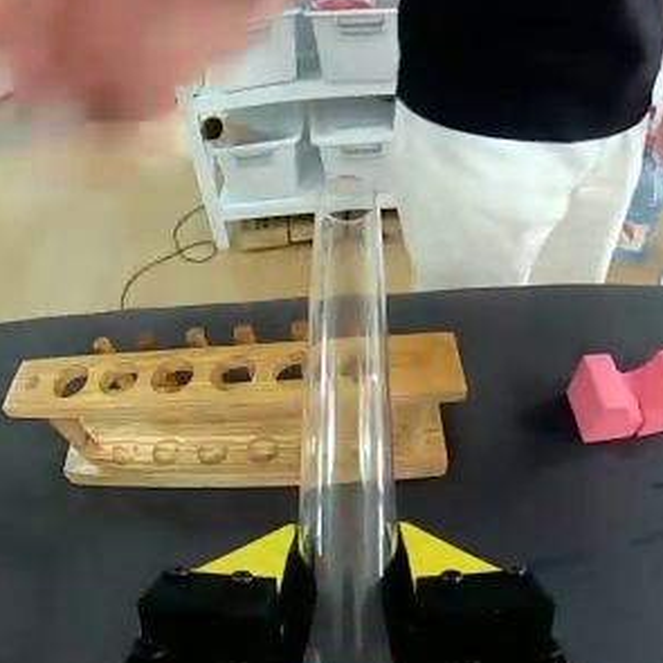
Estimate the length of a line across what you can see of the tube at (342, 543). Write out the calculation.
Actual size ~ 2.1 cm
Endpoints: (300, 544), (397, 542)
Size in the image = sqrt((397 - 300)**2 + (544 - 542)**2) = 97 px
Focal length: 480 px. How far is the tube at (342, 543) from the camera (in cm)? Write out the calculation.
Depth = focal length * actual size / size in the image = 480 * 2.1 / 97 = 10.4 cm
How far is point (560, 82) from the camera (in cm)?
38.4
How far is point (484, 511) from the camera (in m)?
0.252
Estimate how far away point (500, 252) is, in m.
0.535
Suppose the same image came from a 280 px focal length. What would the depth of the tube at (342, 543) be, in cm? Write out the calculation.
Depth = focal length * actual size / size in the image = 280 * 2.1 / 97 = 6.1 cm
